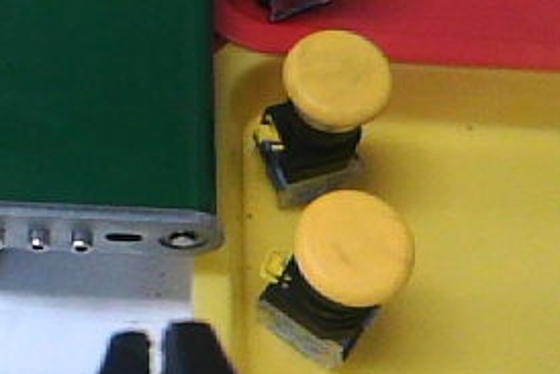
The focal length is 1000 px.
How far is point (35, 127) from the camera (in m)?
0.334
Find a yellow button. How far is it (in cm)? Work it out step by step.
Position in the image: (354, 248)
Edges: (295, 248), (413, 248)
Span in the image = 413 - 295 = 118 px
Real span: about 3.7 cm
Distance from the camera = focal length * real span / span in the image = 1000 * 3.7 / 118 = 31.4 cm
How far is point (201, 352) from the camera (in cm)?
10.4
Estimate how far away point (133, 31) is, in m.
0.357
